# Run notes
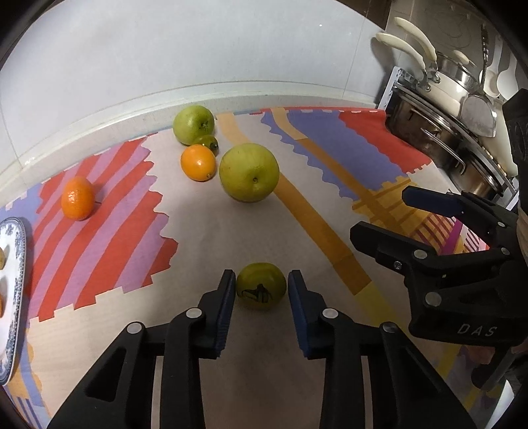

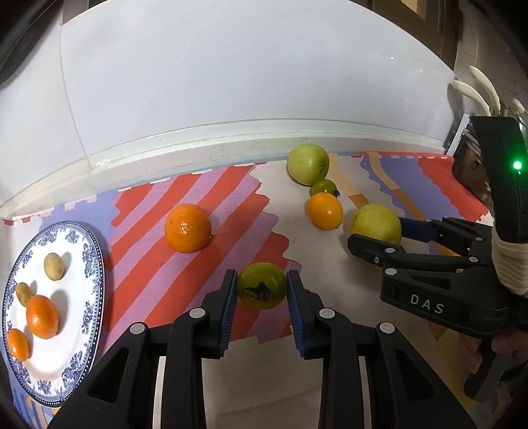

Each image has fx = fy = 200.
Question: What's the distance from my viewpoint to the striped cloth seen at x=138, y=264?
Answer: About 155 mm.

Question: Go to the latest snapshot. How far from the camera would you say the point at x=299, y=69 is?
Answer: About 180 mm.

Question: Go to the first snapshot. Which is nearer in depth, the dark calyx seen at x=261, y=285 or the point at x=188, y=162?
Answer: The dark calyx seen at x=261, y=285.

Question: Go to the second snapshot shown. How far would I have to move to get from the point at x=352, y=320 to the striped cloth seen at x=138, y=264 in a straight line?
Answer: About 185 mm.

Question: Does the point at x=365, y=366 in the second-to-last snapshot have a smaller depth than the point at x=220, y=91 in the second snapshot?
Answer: Yes.

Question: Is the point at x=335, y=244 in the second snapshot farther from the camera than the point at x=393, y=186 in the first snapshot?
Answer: No.

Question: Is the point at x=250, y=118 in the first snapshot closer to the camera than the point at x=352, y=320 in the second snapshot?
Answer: No.

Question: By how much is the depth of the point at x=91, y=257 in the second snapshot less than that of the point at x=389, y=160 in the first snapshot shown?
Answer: 142 mm.

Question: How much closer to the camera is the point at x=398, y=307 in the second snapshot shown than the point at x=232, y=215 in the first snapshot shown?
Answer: 79 mm.

